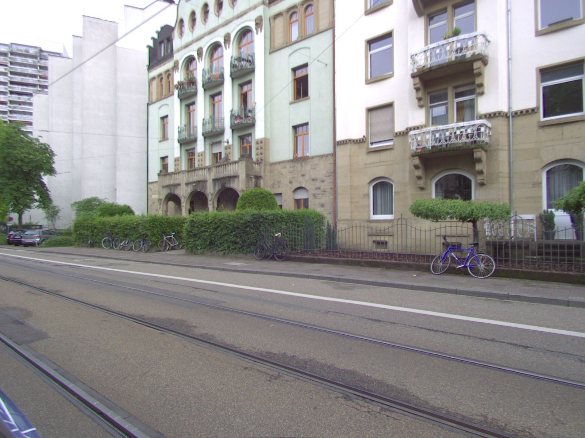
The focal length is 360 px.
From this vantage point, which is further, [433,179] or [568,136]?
[433,179]

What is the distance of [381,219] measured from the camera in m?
18.5

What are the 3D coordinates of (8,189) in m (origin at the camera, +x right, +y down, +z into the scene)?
(-28.07, -2.81, 35.70)

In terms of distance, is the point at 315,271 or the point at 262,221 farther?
the point at 262,221

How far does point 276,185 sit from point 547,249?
14.7 meters

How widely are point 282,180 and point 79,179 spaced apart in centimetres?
3617

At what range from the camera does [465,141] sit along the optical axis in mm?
14642

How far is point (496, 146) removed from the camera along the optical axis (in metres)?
14.8

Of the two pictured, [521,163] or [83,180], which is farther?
[83,180]

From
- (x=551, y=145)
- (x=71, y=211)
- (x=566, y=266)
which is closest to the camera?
(x=566, y=266)

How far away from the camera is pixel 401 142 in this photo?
58.0 feet

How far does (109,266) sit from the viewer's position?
1462 cm

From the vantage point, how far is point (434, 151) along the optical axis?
50.1 feet

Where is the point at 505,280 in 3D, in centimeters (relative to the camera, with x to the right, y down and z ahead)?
(534, 150, 923)

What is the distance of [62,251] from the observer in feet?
80.3

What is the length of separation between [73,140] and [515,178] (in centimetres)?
4941

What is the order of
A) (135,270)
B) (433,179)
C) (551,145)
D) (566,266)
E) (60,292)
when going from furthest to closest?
1. (433,179)
2. (551,145)
3. (135,270)
4. (566,266)
5. (60,292)

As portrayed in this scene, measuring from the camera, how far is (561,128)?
13.7 metres

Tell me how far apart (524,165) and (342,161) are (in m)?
8.23

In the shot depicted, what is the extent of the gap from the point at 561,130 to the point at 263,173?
1490 cm

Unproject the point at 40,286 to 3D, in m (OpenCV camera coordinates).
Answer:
(-6.40, 1.67, 9.21)

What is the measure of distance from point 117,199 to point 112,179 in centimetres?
773

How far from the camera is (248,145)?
79.4 ft
